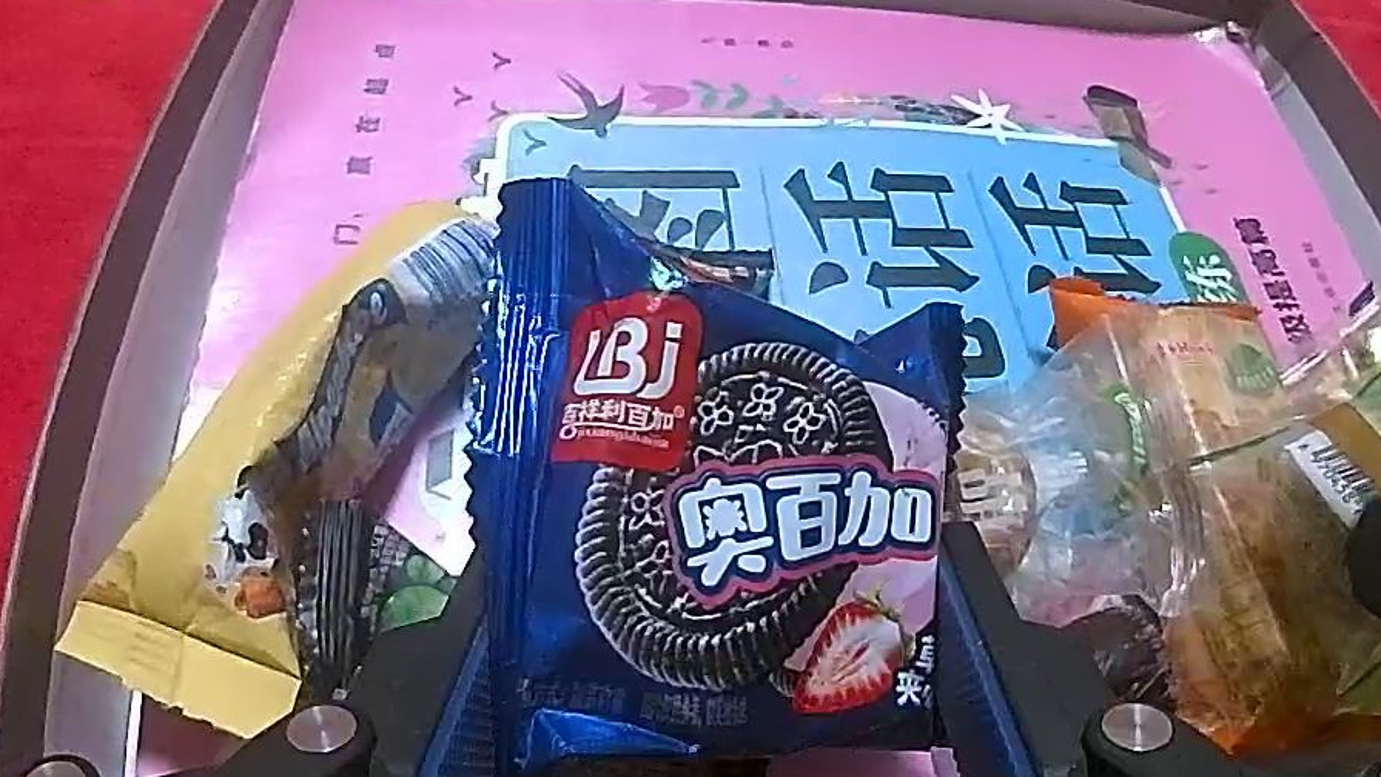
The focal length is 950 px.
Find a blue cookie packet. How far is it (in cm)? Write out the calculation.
Position in the image: (711, 486)
Opposite edges: (471, 485), (940, 525)
Size in pixels = √((940 − 471)² + (525 − 485)²) = 471 px
Physical size ≈ 5.1 cm
Depth = focal length × physical size / size in pixels = 950 × 5.1 / 471 = 10.3 cm
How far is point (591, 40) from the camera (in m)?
0.231
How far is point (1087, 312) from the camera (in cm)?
18.0
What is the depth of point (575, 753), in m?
0.090
